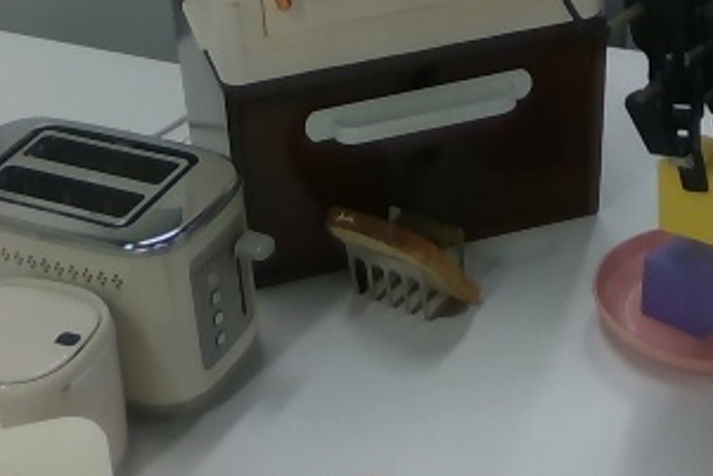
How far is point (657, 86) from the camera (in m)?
1.10
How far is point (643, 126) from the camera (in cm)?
111.9
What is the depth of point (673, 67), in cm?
110.5
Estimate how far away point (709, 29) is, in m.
1.09
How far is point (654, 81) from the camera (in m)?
1.11
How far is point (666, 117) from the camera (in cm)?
110.4
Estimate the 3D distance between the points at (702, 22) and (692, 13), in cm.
1.1
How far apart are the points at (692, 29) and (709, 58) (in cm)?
5.3
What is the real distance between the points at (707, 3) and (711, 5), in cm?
0.5
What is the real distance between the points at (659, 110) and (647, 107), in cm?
0.9
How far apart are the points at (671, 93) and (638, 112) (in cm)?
3.6
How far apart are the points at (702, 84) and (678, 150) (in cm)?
5.4
